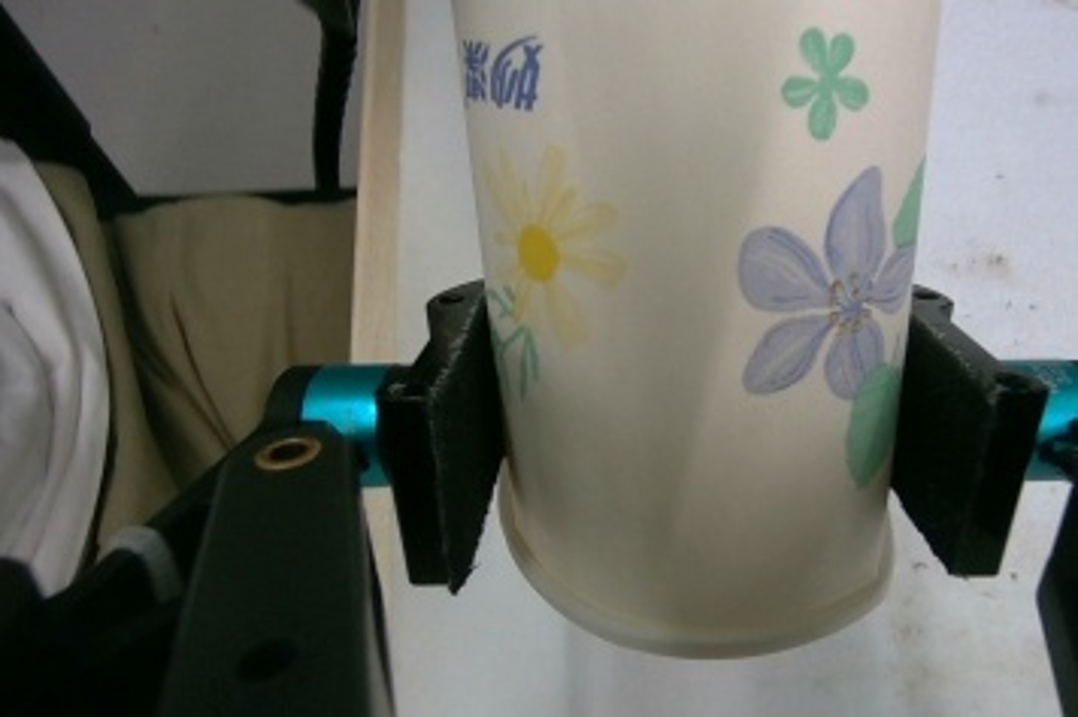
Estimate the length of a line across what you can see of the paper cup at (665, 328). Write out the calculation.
Physical size ≈ 5.4 cm
Opposite edges: (495, 328), (903, 328)
Size in pixels = 903 - 495 = 408 px
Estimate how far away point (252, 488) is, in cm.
6.5
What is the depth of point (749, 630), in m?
0.09
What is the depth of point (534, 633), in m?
0.18
